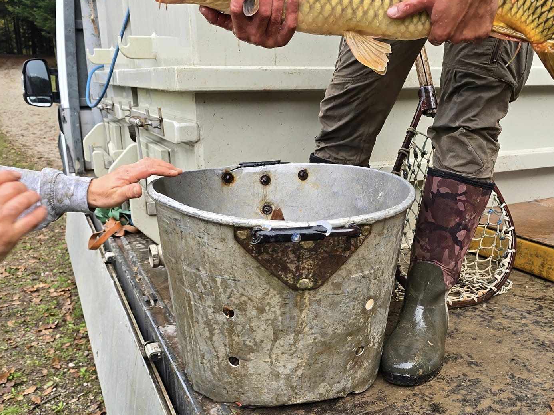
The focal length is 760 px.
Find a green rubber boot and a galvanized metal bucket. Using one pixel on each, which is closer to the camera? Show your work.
Green rubber boot: at (433, 275), depth ~ 140.7 cm
Galvanized metal bucket: at (281, 276), depth ~ 111.6 cm
Depths: 111.6 < 140.7
Answer: galvanized metal bucket
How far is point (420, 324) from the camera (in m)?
1.36
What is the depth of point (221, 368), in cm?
120.3
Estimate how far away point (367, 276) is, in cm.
118.3
